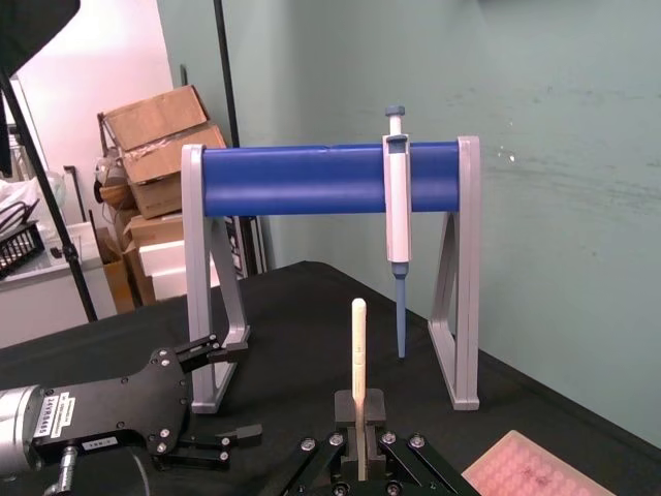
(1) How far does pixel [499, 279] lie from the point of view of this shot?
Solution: 811 mm
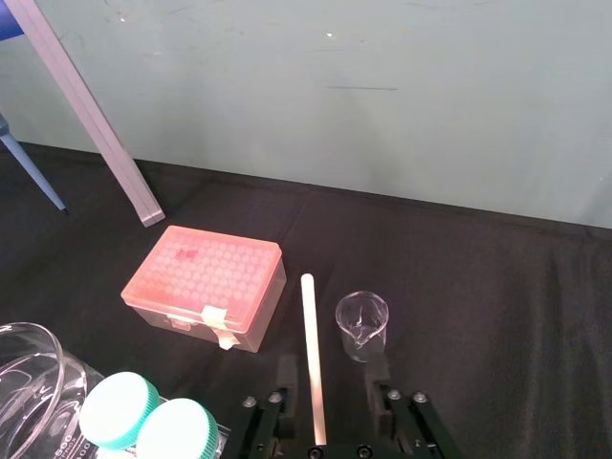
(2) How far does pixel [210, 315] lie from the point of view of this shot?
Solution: 290 mm
